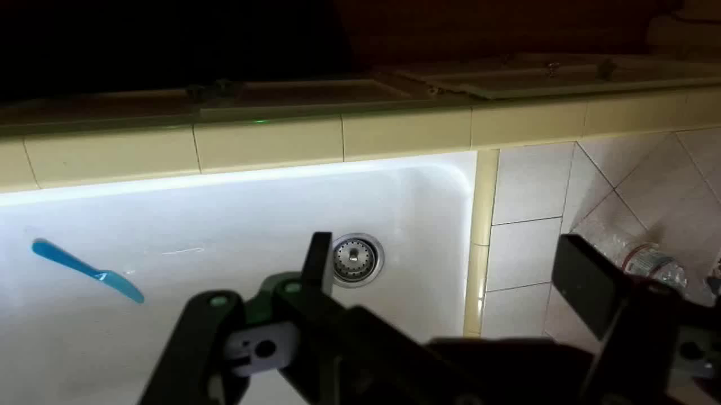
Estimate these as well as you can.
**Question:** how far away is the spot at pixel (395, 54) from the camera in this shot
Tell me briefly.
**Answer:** Roughly 83.5 centimeters.

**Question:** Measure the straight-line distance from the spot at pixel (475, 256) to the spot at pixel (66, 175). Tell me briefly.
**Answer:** Close to 52.3 centimeters.

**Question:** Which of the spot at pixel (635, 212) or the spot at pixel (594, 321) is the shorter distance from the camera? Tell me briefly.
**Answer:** That would be the spot at pixel (594, 321).

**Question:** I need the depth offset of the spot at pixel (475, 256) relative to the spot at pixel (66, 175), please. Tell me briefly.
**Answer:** Around 21.1 centimeters, I think.

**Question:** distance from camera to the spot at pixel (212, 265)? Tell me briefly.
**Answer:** 67.9 centimeters or so.

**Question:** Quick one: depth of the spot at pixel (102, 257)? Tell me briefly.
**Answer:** 63.6 centimeters or so.

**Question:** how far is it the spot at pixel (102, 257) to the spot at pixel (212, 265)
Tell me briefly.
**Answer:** It comes to 15.9 centimeters.

